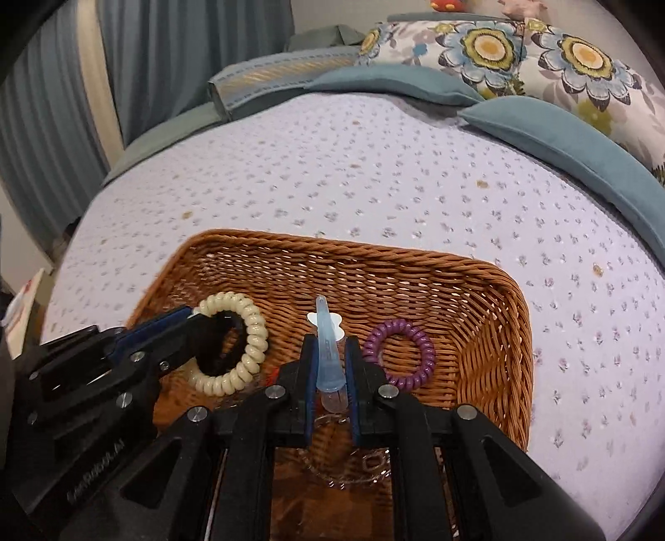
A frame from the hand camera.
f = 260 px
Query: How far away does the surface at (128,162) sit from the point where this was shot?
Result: roughly 0.841 meters
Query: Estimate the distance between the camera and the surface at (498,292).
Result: roughly 0.142 meters
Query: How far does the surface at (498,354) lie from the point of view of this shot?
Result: roughly 0.127 meters
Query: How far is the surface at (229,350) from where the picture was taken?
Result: roughly 0.150 meters
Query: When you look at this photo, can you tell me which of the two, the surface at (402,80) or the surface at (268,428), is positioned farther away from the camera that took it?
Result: the surface at (402,80)
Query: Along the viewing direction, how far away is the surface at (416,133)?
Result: roughly 0.457 meters
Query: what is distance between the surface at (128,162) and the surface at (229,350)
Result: roughly 1.284 meters
